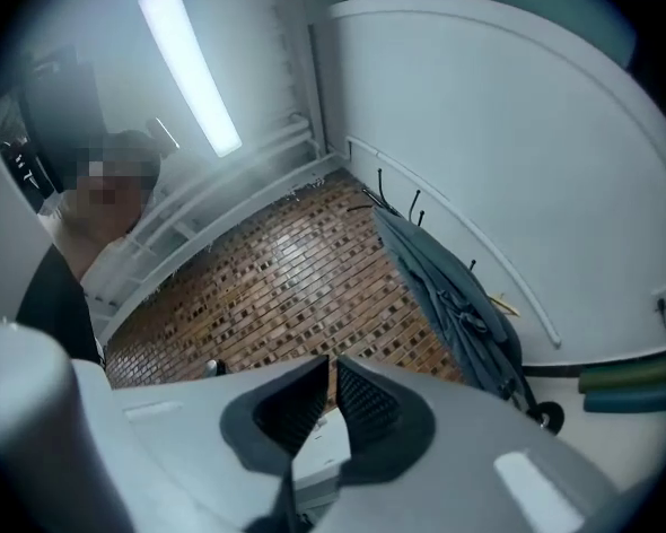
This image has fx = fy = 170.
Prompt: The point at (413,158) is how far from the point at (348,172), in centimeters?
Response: 82.5 cm

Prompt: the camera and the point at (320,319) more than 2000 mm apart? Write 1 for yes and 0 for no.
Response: 0

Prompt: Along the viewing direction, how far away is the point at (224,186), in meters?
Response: 1.491 m

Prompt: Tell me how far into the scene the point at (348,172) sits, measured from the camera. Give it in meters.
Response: 1.594 m

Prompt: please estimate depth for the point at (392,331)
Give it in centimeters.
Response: 97.9 cm

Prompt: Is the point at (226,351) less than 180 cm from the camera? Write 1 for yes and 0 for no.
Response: 1

